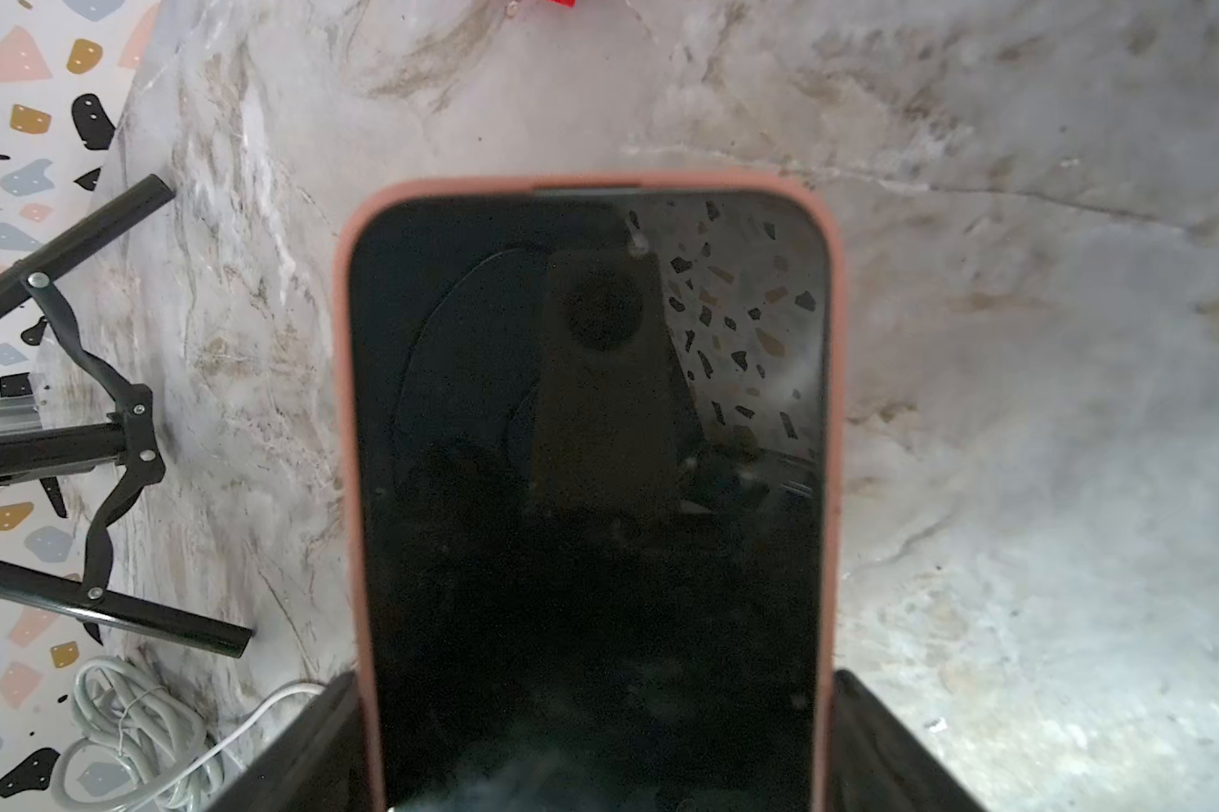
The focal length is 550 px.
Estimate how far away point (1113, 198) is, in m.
0.114
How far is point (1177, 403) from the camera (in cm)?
11.2
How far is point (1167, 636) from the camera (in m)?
0.116
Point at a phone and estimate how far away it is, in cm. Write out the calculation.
Position in the image: (650, 486)
Edges: (349, 526), (836, 526)
Apparent size = 836 - 349 = 487 px
Actual size ~ 7.1 cm
Depth = focal length * actual size / apparent size = 550 * 7.1 / 487 = 8.0 cm
